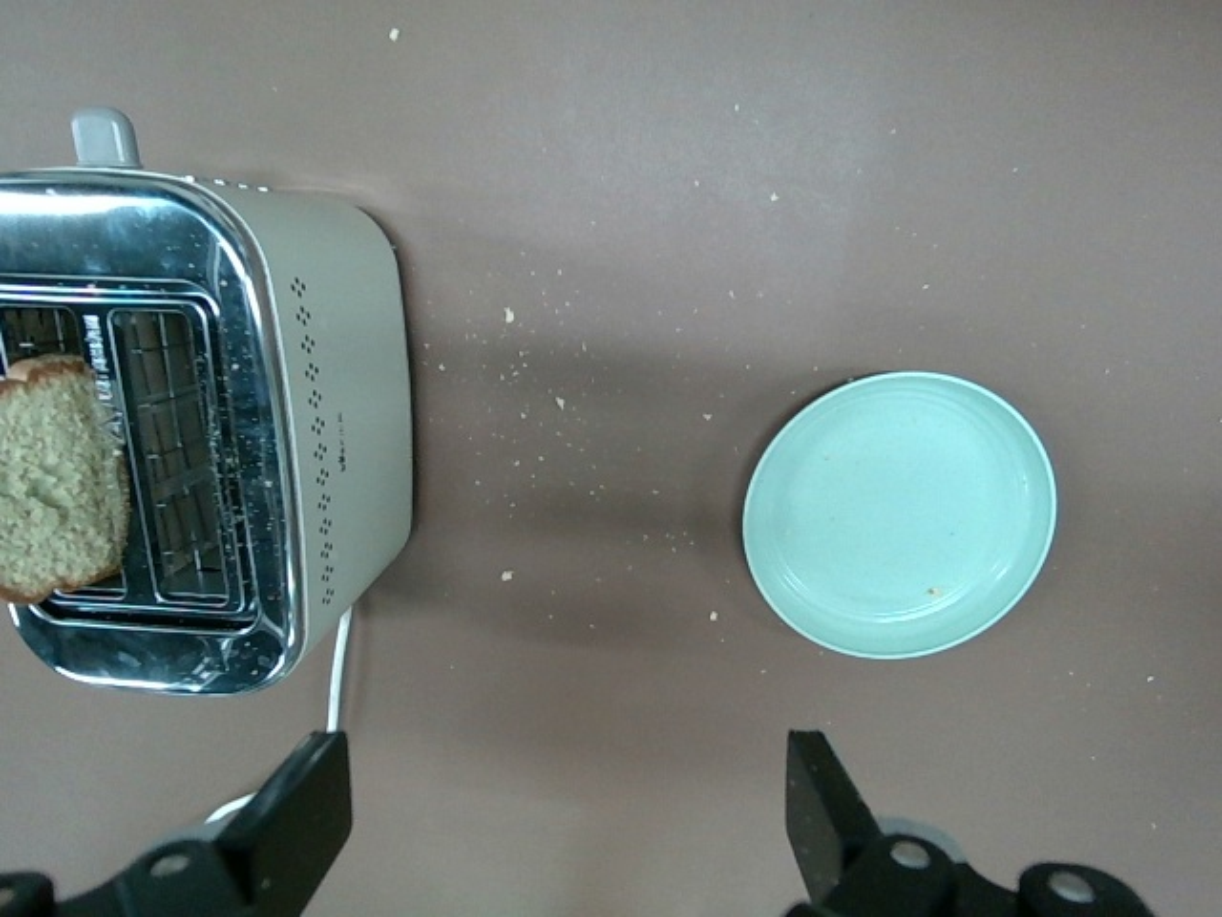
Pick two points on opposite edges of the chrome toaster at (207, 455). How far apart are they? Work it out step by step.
Physical size ~ 24.3 cm
Edge pixels: (207, 180), (207, 694)
Apparent size = 694 - 180 = 514 px
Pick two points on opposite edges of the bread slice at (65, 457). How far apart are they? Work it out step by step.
Physical size ~ 10.8 cm
Edge pixels: (65, 356), (65, 591)
Apparent size = 591 - 356 = 235 px
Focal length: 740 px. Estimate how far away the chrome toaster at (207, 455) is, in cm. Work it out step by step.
Distance from the camera = focal length * physical size / apparent size = 740 * 24.3 / 514 = 35.0 cm
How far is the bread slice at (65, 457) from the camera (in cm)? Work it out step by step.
Distance from the camera = focal length * physical size / apparent size = 740 * 10.8 / 235 = 34.0 cm
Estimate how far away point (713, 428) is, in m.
0.49
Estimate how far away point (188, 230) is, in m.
0.30
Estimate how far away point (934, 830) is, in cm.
57.2
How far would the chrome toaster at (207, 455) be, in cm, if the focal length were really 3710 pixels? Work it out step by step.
Distance from the camera = focal length * physical size / apparent size = 3710 * 24.3 / 514 = 175.4 cm
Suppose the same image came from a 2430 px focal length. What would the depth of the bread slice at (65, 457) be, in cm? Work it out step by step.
Distance from the camera = focal length * physical size / apparent size = 2430 * 10.8 / 235 = 111.7 cm
